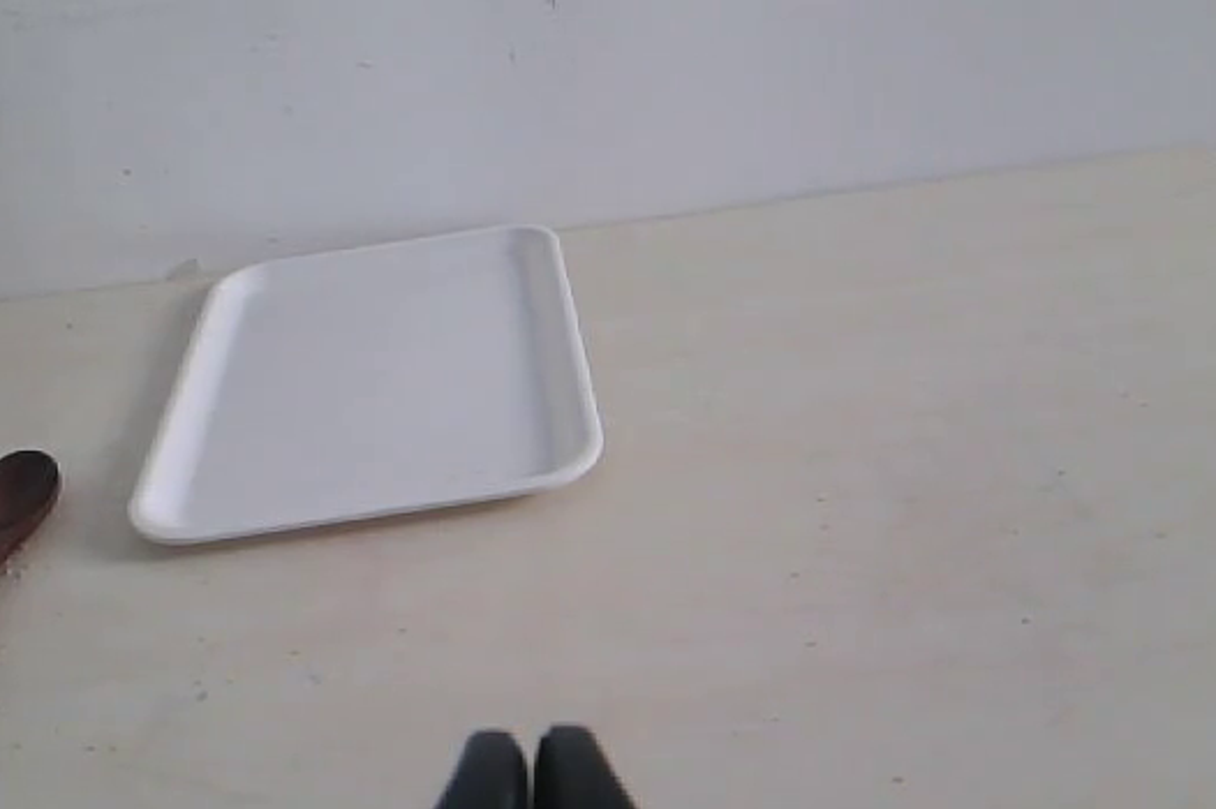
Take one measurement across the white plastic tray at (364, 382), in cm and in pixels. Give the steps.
Real size ≈ 19.5 cm
Edges: (164, 412), (583, 350)
Size in the image = √((583 - 164)² + (412 - 350)²) = 424 px
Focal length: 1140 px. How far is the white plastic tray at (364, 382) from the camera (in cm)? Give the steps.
Depth = focal length · real size / size in the image = 1140 · 19.5 / 424 = 52.4 cm
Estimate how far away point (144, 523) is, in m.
0.46
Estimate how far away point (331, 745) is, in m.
0.36
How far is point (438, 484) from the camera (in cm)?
46.7
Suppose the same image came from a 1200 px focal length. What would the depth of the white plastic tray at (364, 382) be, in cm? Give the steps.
Depth = focal length · real size / size in the image = 1200 · 19.5 / 424 = 55.2 cm
